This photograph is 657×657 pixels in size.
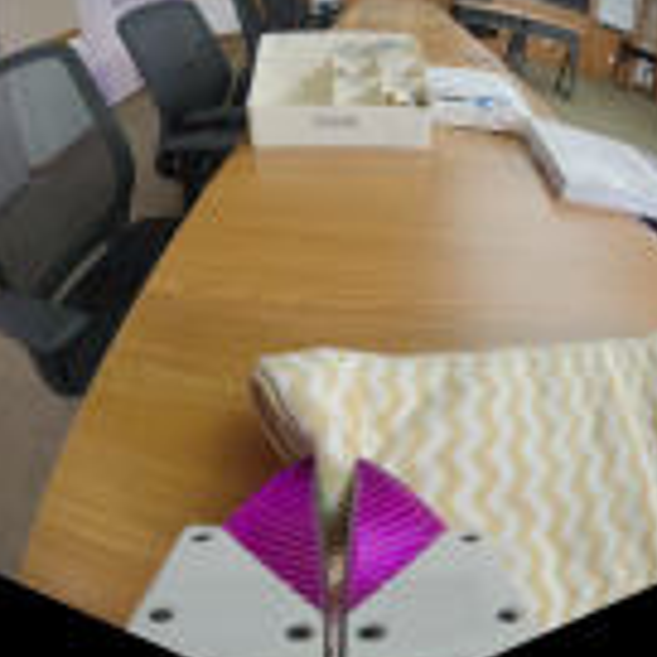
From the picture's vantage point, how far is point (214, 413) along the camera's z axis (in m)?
0.237

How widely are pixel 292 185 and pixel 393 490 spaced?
344 millimetres

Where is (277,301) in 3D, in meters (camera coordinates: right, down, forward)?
(-0.036, -0.019, 0.297)

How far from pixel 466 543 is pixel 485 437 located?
120mm

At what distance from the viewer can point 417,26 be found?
4.006 feet

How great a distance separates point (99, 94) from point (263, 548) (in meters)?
0.993

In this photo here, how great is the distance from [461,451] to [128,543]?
0.178m

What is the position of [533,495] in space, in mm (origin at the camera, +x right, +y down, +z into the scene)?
(101, 85, 180)

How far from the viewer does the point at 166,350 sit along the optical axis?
26.8 cm

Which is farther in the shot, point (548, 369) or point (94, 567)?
point (548, 369)

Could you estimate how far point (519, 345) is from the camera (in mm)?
268

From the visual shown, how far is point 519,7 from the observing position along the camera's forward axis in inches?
146.55

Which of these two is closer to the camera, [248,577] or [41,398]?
[248,577]

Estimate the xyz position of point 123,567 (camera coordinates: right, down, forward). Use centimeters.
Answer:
(-10.5, 12.4, 17.1)

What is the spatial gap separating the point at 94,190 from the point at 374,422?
0.862m

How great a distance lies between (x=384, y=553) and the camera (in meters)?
0.095

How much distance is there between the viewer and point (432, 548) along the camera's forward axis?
9.4 centimetres

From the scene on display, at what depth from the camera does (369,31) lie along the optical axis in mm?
1096

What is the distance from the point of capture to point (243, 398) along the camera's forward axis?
0.245 metres

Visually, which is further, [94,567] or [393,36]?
[393,36]

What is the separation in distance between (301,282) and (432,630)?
266 millimetres

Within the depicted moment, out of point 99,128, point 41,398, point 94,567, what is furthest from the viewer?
point 41,398

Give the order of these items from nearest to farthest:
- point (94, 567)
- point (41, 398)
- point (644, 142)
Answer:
1. point (94, 567)
2. point (41, 398)
3. point (644, 142)
